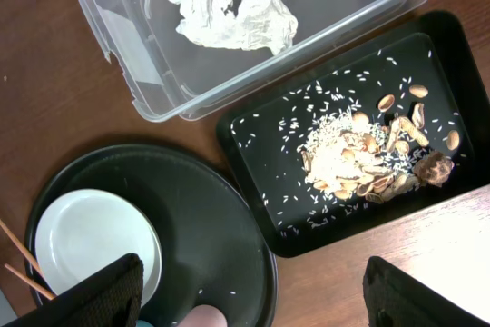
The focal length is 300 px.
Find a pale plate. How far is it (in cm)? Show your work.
Position in the image: (93, 228)
Endpoints: (35, 236), (160, 252)
Apparent size = sqrt((160 - 35)^2 + (252 - 236)^2) = 126 px
Physical size: about 17.8 cm
Depth = focal length * physical size / apparent size = 300 * 17.8 / 126 = 42.4 cm
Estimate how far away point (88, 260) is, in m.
0.424
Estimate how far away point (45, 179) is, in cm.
41.9
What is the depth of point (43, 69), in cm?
39.6
